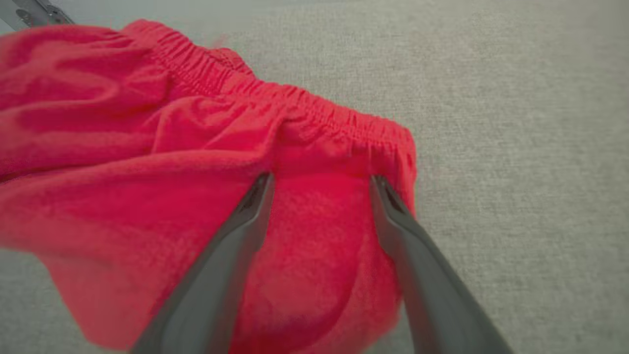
In this image, the depth of the point at 359,103 is roughly 135 mm.
In this image, the depth of the point at 455,279 is roughly 62 mm.
In this image, the depth of the point at 491,54 is roughly 145 mm.
In this image, the depth of the point at 375,53 is roughly 154 mm.
